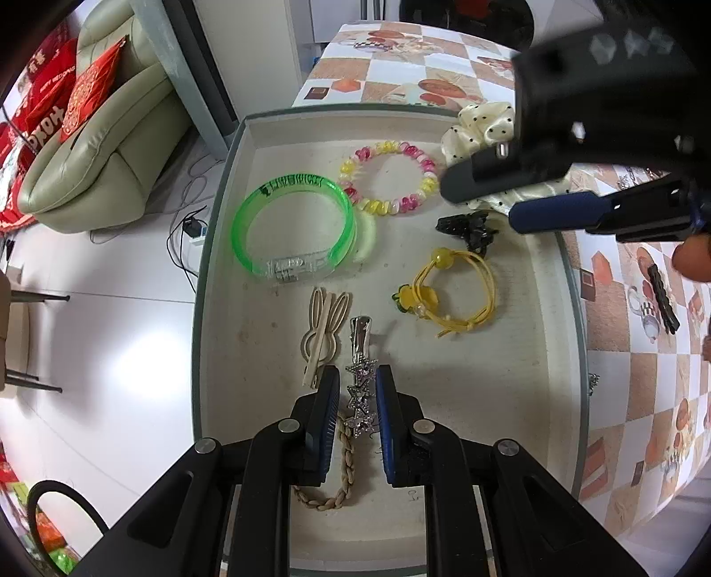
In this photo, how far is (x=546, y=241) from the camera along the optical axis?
0.149 m

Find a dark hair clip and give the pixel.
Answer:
(664, 302)

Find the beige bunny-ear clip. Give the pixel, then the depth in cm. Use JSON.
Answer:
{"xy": [321, 328], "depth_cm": 14.8}

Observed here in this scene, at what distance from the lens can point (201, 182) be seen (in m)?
0.849

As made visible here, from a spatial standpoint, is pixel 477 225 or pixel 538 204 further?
pixel 477 225

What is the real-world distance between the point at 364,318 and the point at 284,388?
0.192 feet

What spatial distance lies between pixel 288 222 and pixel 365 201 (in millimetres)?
50

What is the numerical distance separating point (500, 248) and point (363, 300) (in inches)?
3.92

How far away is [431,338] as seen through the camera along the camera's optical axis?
0.487 feet

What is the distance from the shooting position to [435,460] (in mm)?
62

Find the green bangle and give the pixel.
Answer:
[293, 226]

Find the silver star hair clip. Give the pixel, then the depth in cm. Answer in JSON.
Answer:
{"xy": [359, 377], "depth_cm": 13.8}

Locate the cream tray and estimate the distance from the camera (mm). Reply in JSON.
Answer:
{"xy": [510, 399], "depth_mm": 140}

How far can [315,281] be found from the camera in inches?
6.14

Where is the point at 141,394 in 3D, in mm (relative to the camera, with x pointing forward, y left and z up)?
(661, 721, -303)

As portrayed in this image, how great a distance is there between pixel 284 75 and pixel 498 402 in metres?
0.961

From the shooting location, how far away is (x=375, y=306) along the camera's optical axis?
15.3cm

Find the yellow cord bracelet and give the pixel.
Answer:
(457, 292)

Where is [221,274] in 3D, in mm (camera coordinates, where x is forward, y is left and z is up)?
(141, 77, 17)

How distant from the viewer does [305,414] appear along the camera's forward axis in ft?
0.289

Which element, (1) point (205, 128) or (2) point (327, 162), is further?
(1) point (205, 128)

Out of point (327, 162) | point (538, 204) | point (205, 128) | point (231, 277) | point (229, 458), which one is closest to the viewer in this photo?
point (229, 458)

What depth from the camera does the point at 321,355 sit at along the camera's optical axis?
0.145 metres
